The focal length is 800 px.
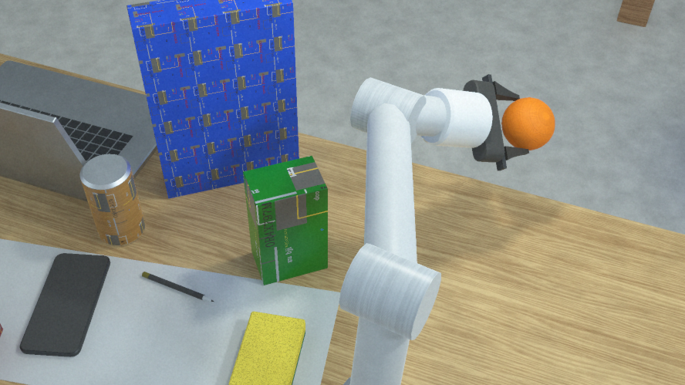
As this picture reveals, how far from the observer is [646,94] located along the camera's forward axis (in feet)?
7.881

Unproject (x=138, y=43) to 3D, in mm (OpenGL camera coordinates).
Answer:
(-251, 183, -978)

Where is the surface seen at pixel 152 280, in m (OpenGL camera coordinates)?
(-0.256, -0.118, -1.072)

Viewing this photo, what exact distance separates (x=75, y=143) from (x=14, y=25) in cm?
158.6

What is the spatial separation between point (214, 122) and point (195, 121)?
0.089 ft

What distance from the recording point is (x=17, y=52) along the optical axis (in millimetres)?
2507

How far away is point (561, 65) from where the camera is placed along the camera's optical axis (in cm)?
249.4

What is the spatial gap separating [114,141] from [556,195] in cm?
126.8

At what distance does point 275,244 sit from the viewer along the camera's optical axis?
101.9 cm

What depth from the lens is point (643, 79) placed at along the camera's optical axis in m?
2.451

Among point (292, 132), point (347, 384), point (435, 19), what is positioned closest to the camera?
point (347, 384)

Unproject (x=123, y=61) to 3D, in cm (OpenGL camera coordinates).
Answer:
(-68.5, 40.9, -248.4)

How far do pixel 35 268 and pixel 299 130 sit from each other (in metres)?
1.253

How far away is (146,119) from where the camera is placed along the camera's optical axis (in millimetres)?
1283

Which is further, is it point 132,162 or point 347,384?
point 132,162

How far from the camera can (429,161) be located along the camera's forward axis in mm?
2192

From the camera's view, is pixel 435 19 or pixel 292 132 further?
pixel 435 19

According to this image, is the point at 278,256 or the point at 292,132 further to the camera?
the point at 292,132

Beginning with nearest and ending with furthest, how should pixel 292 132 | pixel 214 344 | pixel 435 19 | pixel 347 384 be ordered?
1. pixel 347 384
2. pixel 214 344
3. pixel 292 132
4. pixel 435 19

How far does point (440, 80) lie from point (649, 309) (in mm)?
1474

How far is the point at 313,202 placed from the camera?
98.7 centimetres

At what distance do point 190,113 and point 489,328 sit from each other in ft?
1.608

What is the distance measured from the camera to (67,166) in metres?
1.080
